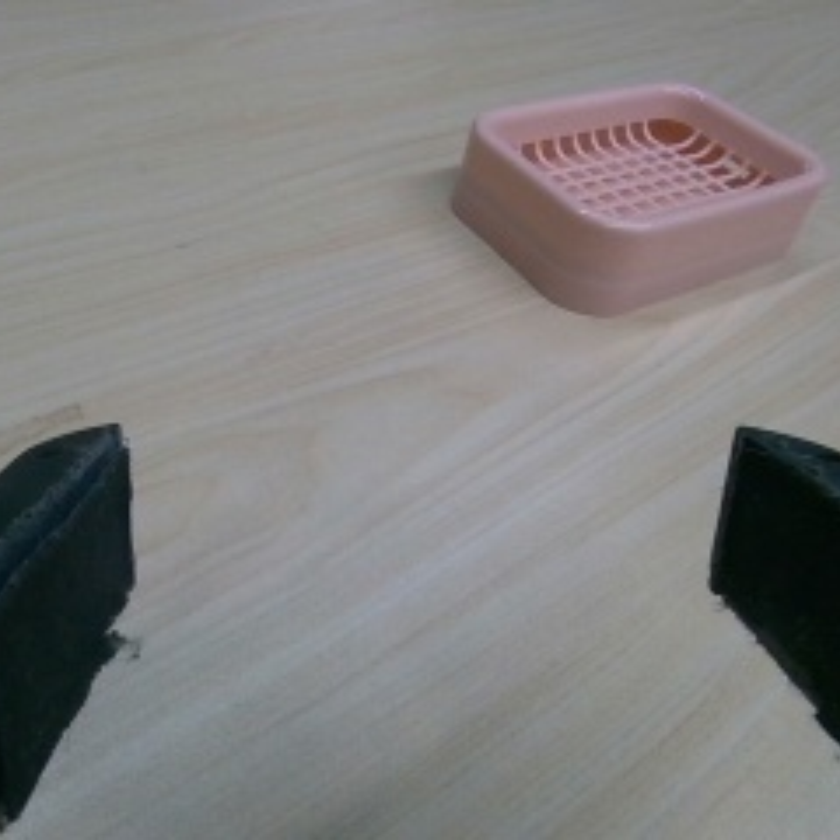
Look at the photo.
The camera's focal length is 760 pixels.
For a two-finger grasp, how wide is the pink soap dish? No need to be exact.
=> Maybe 13 cm.
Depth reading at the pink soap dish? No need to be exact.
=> Its depth is about 28 cm.
